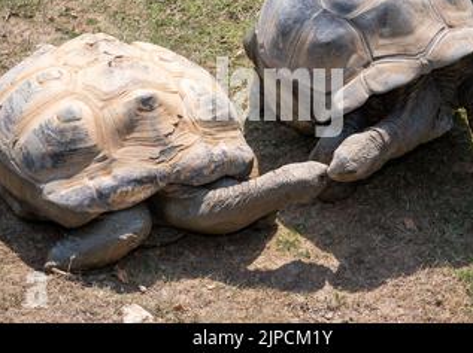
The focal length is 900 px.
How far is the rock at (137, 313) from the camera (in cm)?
453.1
